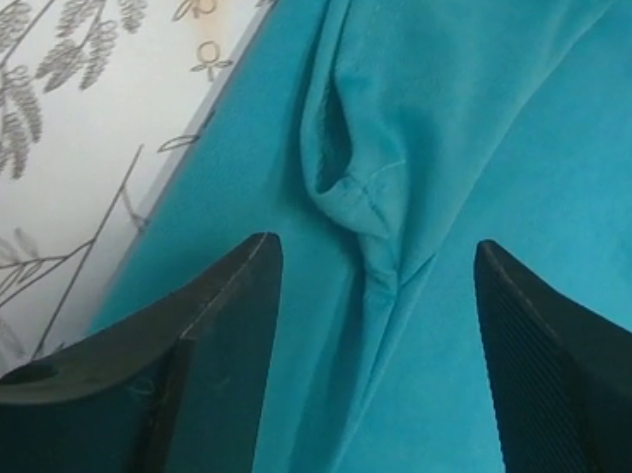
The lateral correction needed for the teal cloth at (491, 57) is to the right.
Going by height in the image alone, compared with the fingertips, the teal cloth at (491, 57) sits higher.
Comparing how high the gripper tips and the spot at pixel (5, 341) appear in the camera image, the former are higher.
